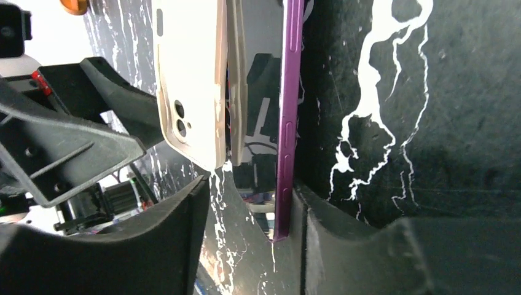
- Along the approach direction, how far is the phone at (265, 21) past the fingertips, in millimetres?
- Roughly 47mm.
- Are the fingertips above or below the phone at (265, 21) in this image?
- In the image, the fingertips are below the phone at (265, 21).
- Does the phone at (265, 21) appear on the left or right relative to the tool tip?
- Right.
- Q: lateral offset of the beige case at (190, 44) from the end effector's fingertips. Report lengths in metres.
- 0.038m to the left, roughly.
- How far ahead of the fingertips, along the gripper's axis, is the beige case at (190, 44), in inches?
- 3.4in in the pointing direction.
